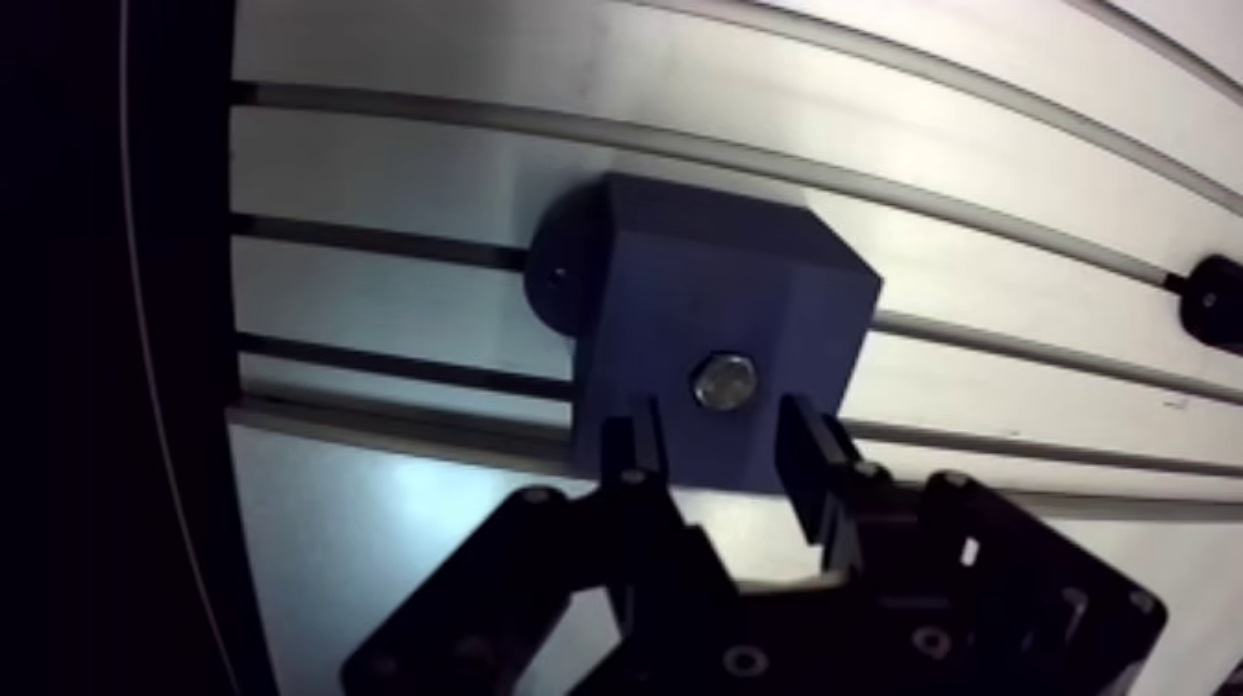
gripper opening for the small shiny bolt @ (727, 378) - 1.8 cm.
